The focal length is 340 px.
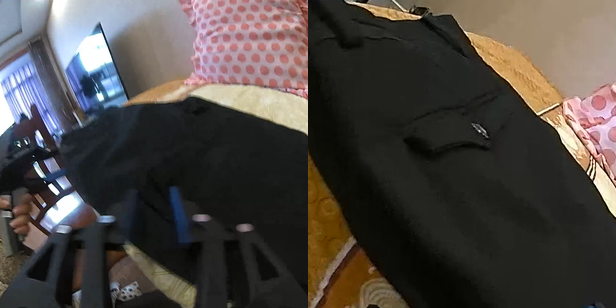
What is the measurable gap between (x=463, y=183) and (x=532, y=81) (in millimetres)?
414

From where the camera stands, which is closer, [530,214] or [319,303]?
[319,303]

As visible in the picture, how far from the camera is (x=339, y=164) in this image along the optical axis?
0.374 ft

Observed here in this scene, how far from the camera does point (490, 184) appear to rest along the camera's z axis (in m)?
0.160

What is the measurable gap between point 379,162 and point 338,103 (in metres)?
0.027

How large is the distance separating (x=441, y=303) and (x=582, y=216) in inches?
5.79

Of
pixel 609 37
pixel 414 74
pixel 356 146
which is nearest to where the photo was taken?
pixel 356 146

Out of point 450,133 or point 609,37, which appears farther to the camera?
point 609,37

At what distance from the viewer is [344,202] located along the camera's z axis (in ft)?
0.371

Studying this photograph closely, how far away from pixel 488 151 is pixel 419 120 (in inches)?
2.09

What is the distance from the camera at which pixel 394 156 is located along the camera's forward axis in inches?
4.71

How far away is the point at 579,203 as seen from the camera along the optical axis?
227mm

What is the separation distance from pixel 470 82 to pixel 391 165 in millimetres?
128

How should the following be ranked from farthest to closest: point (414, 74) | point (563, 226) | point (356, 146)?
point (563, 226)
point (414, 74)
point (356, 146)

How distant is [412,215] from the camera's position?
0.107m

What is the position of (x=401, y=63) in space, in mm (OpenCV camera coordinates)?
(-30, -45, 161)

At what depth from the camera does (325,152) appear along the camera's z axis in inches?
4.62

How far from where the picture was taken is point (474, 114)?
7.91 inches

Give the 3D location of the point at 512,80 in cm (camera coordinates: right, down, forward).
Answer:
(6.3, -9.7, 43.1)

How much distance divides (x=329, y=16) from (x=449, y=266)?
0.111 meters

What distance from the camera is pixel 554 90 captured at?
0.599 m

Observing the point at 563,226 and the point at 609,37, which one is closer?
the point at 563,226

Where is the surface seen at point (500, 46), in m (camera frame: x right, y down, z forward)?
(0.057, -0.169, 0.514)
